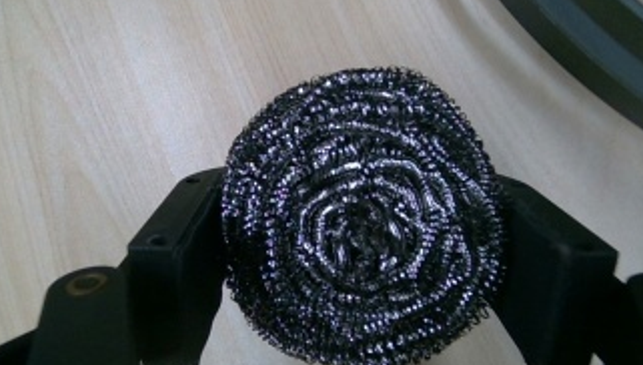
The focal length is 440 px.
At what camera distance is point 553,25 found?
0.136m

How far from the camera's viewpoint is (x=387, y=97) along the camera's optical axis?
0.230 ft

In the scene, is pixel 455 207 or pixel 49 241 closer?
pixel 455 207

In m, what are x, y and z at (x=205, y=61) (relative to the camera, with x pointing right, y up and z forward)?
(-0.043, 0.045, 0.159)

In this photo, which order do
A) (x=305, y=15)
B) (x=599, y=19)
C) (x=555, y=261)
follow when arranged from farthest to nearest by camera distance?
(x=305, y=15) → (x=599, y=19) → (x=555, y=261)

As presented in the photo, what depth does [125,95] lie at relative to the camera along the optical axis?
0.526 feet

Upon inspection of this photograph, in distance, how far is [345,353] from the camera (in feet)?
0.239

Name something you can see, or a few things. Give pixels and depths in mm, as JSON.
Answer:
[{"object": "round steel-wool scourer", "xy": [359, 217], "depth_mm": 70}]

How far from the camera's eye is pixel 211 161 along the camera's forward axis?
0.514ft

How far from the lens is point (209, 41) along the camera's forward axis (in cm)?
15.9

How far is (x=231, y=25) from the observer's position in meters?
0.159

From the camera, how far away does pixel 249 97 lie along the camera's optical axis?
0.157m

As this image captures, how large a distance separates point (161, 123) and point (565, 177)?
14.3cm

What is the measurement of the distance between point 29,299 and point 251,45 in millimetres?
127

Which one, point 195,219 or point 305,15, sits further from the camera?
point 305,15

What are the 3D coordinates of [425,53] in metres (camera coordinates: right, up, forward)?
(0.036, 0.045, 0.153)
